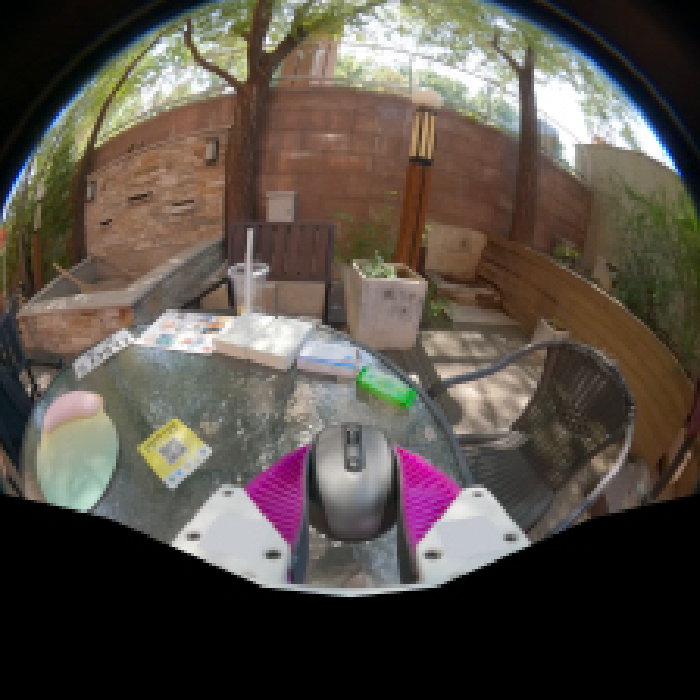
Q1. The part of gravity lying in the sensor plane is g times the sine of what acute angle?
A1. 57°

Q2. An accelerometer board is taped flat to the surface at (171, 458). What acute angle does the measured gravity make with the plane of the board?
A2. 89°

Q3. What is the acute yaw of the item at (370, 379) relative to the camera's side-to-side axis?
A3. 29°

